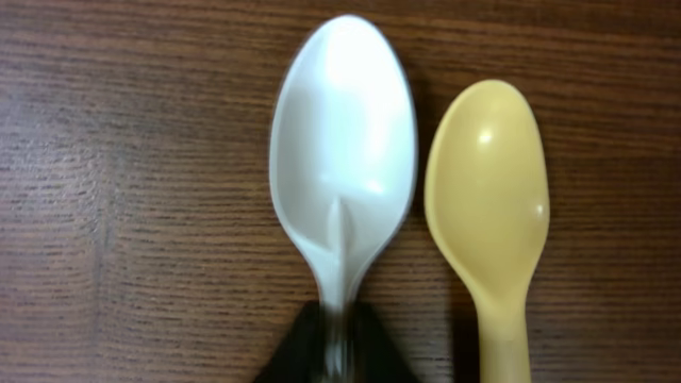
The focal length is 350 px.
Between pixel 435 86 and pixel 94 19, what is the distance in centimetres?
9.9

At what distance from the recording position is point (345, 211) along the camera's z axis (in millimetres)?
89

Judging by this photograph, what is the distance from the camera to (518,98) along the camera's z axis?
0.09m

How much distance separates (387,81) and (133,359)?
104 millimetres

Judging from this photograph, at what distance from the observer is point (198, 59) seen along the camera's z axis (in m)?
0.10

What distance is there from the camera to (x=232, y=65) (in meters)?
0.10

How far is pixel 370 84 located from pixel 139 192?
7.1 centimetres

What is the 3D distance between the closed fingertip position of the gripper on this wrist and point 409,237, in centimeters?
3.0

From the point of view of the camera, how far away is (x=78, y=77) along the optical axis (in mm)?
97

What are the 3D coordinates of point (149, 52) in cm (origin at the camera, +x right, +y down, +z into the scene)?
(-5.3, -3.9, 9.7)

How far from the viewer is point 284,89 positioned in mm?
89

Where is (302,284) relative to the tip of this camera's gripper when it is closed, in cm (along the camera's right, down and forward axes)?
(-1.0, -0.8, 0.3)

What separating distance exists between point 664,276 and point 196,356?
138 mm

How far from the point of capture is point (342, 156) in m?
0.09

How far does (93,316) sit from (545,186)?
12.9cm

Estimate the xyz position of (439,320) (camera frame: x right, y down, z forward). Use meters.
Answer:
(0.030, 0.038, 0.099)

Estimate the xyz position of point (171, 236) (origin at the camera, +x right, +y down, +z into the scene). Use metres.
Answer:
(-0.047, 0.013, 0.097)

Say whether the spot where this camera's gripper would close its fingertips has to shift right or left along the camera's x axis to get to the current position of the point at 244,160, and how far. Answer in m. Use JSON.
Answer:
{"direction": "left", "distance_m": 0.026}

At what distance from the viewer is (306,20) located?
9.8cm

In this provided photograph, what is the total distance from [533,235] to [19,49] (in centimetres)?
15.0

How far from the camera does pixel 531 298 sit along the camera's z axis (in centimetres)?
10.0
